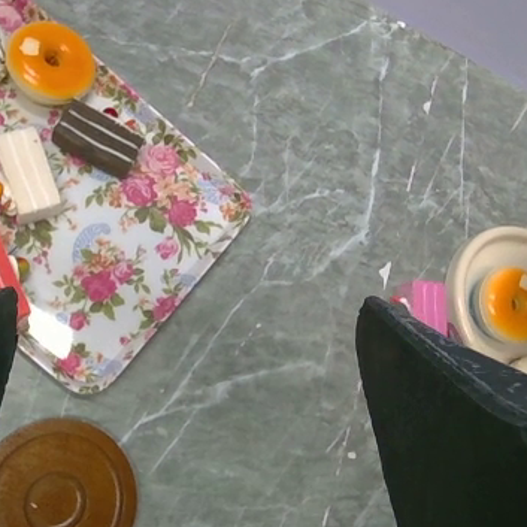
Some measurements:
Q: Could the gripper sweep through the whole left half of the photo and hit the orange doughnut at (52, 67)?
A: Yes.
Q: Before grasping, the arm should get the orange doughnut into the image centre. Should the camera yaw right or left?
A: Left.
